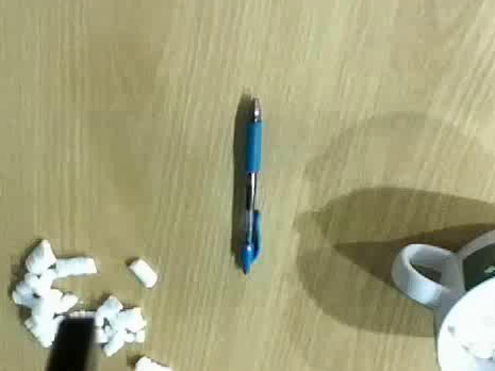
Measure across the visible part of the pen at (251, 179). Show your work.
True span: about 13.0 cm
Opposite edges: (250, 267), (252, 101)
Span in pixels = sqrt((252 - 250)^2 + (267 - 101)^2) = 166 px
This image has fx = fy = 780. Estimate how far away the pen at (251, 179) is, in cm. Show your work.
Depth = focal length * true span / span in pixels = 780 * 13.0 / 166 = 61.1 cm
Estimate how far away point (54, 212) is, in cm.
62.9
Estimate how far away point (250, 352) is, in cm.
65.9
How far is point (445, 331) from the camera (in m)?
0.520
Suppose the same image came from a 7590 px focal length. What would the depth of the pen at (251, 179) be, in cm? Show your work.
Depth = focal length * true span / span in pixels = 7590 * 13.0 / 166 = 594.4 cm
